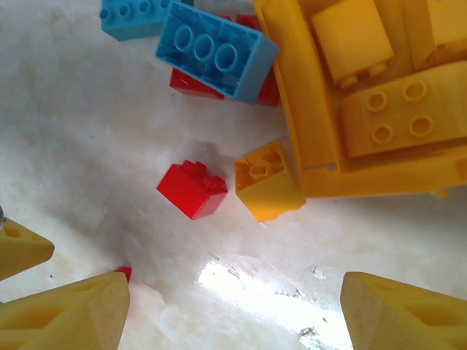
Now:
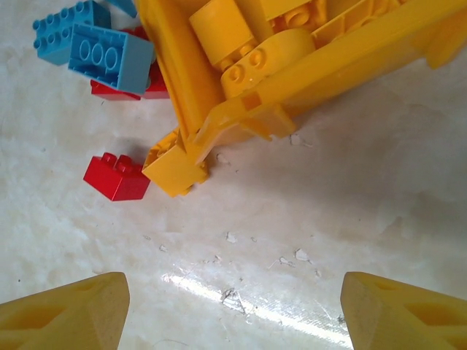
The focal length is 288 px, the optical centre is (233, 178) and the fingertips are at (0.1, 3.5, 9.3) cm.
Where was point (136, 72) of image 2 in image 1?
[256, 81]
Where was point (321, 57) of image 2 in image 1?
out of view
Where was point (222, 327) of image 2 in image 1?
out of view
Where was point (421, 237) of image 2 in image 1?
out of view
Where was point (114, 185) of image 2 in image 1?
[197, 202]
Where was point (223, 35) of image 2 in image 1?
[355, 46]
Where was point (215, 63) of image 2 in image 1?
[338, 79]
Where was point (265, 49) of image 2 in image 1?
[430, 80]
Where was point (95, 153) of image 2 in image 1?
[158, 153]
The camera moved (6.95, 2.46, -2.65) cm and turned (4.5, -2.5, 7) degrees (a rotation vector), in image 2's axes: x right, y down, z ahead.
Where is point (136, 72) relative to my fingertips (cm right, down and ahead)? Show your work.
Match in image 1: (256, 81)
Lens distortion: small
With the camera's turn undone = (256, 81) rotated by (-4.5, 2.5, -7) degrees = (258, 102)
Shift in x = 258 - 136 = 122 px
Pixels from centre = 258 - 233 = 25 px
Depth = (focal length × move right - pixels from centre × move ahead) / shift = (288 × 6.95 - 25 × (-2.65)) / 122 = (2001.6 - (-66.25)) / 122 = 2067.85 / 122 = 16.9 cm
Right of the camera = (x - centre x) × depth / focal length = (136 - 233) × 16.9 / 288 = -5.7 cm
Down from the camera = (y - centre y) × depth / focal length = (72 - 178) × 16.9 / 288 = -6.2 cm
From the fingertips = (right, down, depth) - fingertips = (-5.7, -6.2, 16.9) - (0.1, 3.5, 9.3) = (-5.8, -9.7, 7.6) cm
Between the fingers? no
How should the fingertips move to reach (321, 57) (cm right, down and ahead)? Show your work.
Match in image 1: out of view, so can't triangulate
Depth ≈ 10.3 cm
Right of the camera = (x - centre x) × depth / focal length = (321 - 233) × 10.3 / 288 = 3.1 cm
Down from the camera = (y - centre y) × depth / focal length = (57 - 178) × 10.3 / 288 = -4.3 cm
From the fingertips = (right, down, depth) - fingertips = (3.1, -4.3, 10.3) - (0.1, 3.5, 9.3) = (3.0, -7.8, 1.0) cm
Between the fingers? no
